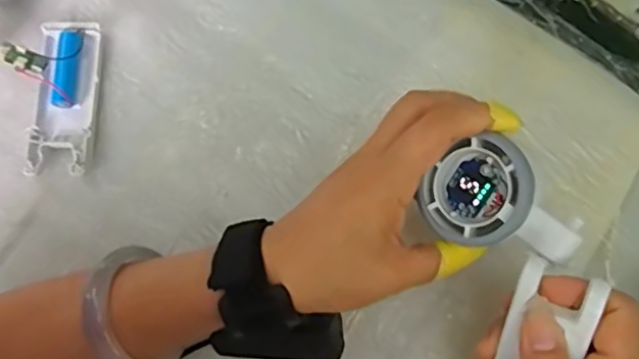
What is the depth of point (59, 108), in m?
0.392
